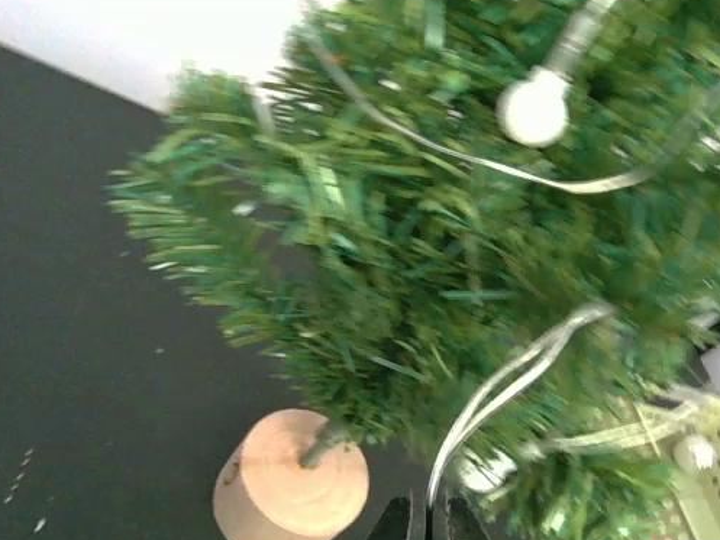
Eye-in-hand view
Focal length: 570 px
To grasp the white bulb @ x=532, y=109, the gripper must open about 0.7 in.
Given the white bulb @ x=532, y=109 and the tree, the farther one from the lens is the tree.
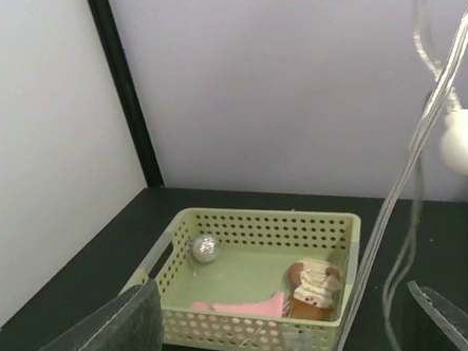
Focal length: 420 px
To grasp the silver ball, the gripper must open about 1.8 in.
